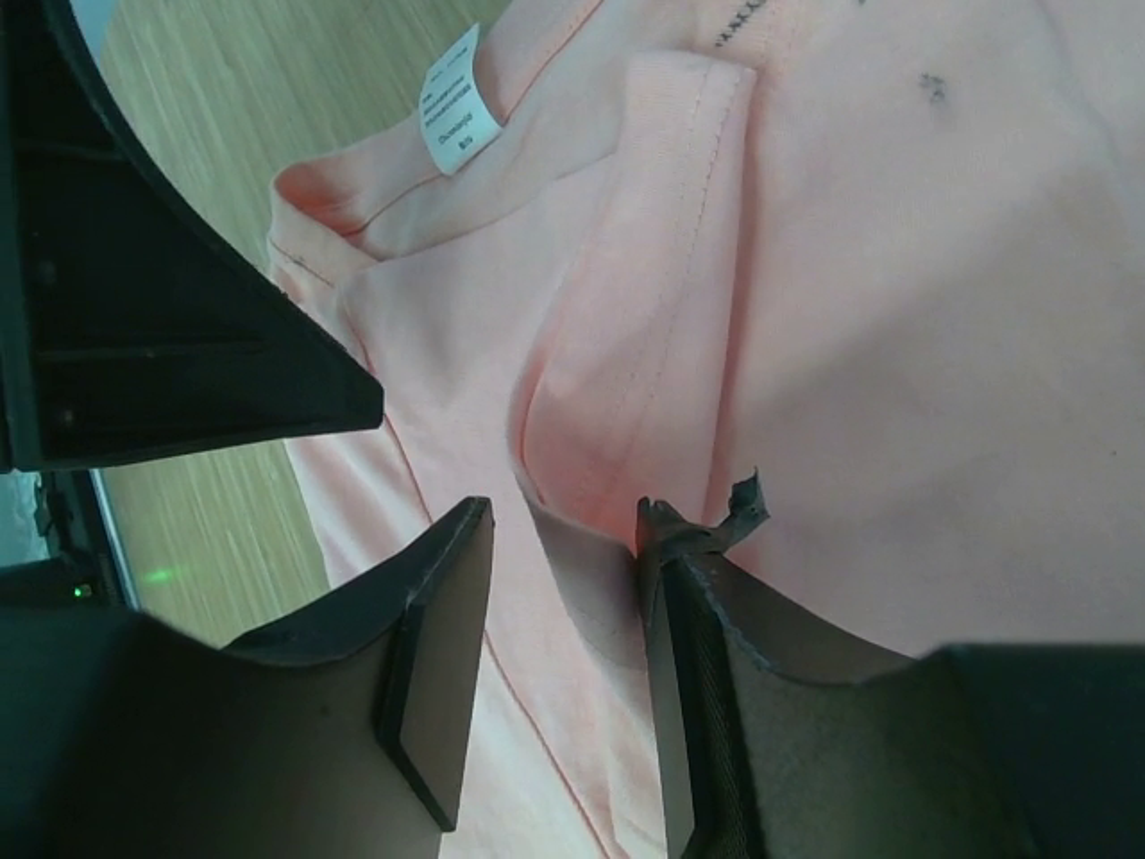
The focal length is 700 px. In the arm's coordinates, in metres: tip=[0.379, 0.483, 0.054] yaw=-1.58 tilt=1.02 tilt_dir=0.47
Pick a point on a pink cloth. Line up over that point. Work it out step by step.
Pink cloth: pixel (820, 242)
Going straight down, the gripper lands at: (562, 513)
Gap right in the picture ≈ 0.045 m
Gap up in the picture ≈ 0.057 m
Picture right, in the arm's axes = (cos(yaw), sin(yaw)) = (cos(-1.58), sin(-1.58)) = (-0.009, -1.000)
Picture up, in the arm's axes = (-sin(yaw), cos(yaw)) = (1.000, -0.009)
Move = gap right × picture right + gap up × picture up = 0.045 × (-0.009, -1.000) + 0.057 × (1.000, -0.009) = (0.057, -0.046) m
New position = tip + move = (0.379, 0.483) + (0.057, -0.046) = (0.436, 0.437) m
Length of the move = √(0.057² + (-0.046)²) = 0.073 m
Already lined up (within 0.02 m)? 0.073 ≥ 0.02, so no
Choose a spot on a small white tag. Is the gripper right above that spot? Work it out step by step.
Small white tag: pixel (458, 126)
Going straight down, the gripper lands at: (562, 513)
Gap right in the picture ≈ -0.054 m
Gap up in the picture ≈ 0.103 m
Picture right, in the arm's axes = (cos(yaw), sin(yaw)) = (cos(-1.58), sin(-1.58)) = (-0.009, -1.000)
Picture up, in the arm's axes = (-sin(yaw), cos(yaw)) = (1.000, -0.009)
Move = gap right × picture right + gap up × picture up = -0.054 × (-0.009, -1.000) + 0.103 × (1.000, -0.009) = (0.103, 0.053) m
New position = tip + move = (0.379, 0.483) + (0.103, 0.053) = (0.482, 0.536) m
Length of the move = √(0.103² + 0.053²) = 0.116 m
Lined up (within 0.02 m)? 0.116 ≥ 0.02, so no
